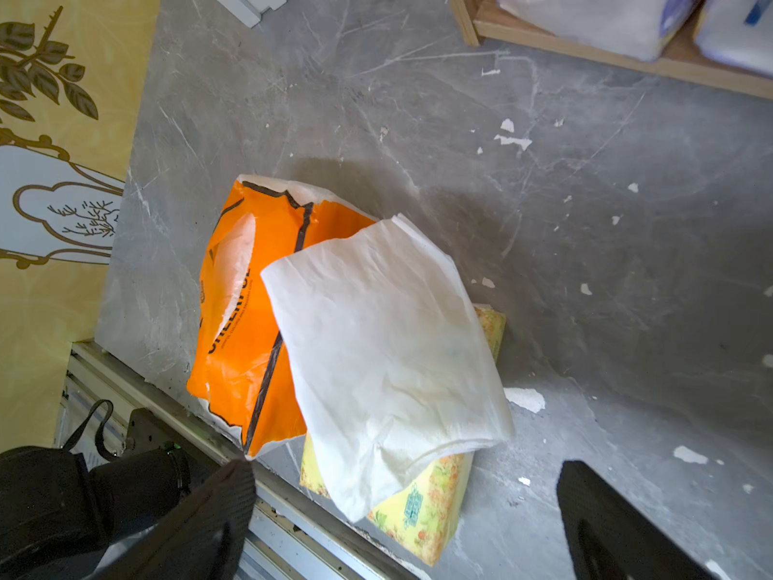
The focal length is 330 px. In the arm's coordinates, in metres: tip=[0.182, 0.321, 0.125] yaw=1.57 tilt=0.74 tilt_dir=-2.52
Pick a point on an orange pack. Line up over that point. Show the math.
Orange pack: pixel (269, 224)
Going straight down, the gripper lands at: (459, 431)
Gap right in the picture ≈ -0.113 m
Gap up in the picture ≈ 0.099 m
Picture right, in the arm's axes = (cos(yaw), sin(yaw)) = (cos(1.57), sin(1.57)) = (0.001, 1.000)
Picture up, in the arm's axes = (-sin(yaw), cos(yaw)) = (-1.000, 0.001)
Move = gap right × picture right + gap up × picture up = -0.113 × (0.001, 1.000) + 0.099 × (-1.000, 0.001) = (-0.099, -0.113) m
New position = tip + move = (0.182, 0.321) + (-0.099, -0.113) = (0.083, 0.208) m
Distance to move = √((-0.099)² + (-0.113)²) = 0.150 m
Lined up already (within 0.02 m)? 0.150 ≥ 0.02, so no
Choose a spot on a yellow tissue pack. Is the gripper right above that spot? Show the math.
Yellow tissue pack: pixel (417, 516)
Going straight down, the gripper lands at: (459, 431)
Gap right in the picture ≈ -0.026 m
Gap up in the picture ≈ -0.043 m
Picture right, in the arm's axes = (cos(yaw), sin(yaw)) = (cos(1.57), sin(1.57)) = (0.001, 1.000)
Picture up, in the arm's axes = (-sin(yaw), cos(yaw)) = (-1.000, 0.001)
Move = gap right × picture right + gap up × picture up = -0.026 × (0.001, 1.000) + (-0.043) × (-1.000, 0.001) = (0.043, -0.026) m
New position = tip + move = (0.182, 0.321) + (0.043, -0.026) = (0.225, 0.295) m
Distance to move = √(0.043² + (-0.026)²) = 0.050 m
Lined up (within 0.02 m)? 0.050 ≥ 0.02, so no
